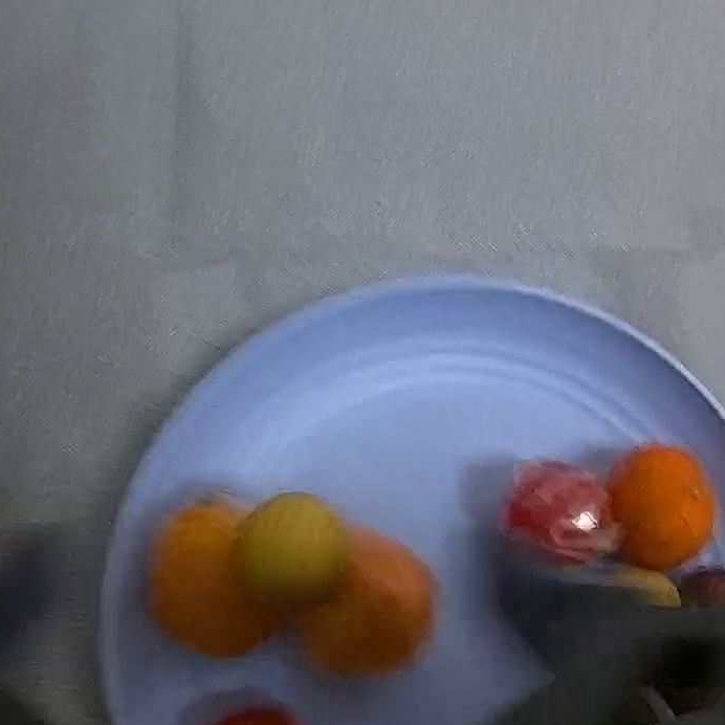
Q1. To end up at the light blue plate at [433, 372], should the yellow-green fruit at [293, 547] be nudged left or right?
A1. right

Q2. is the yellow-green fruit at [293, 547] down or up from the light blue plate at [433, 372] in the photo? one word answer
A2. down

Q3. Looking at this image, is the yellow-green fruit at [293, 547] too wide for a gripper whose fingers open to 10 mm? Write 1 for yes and 0 for no.
A3. 1

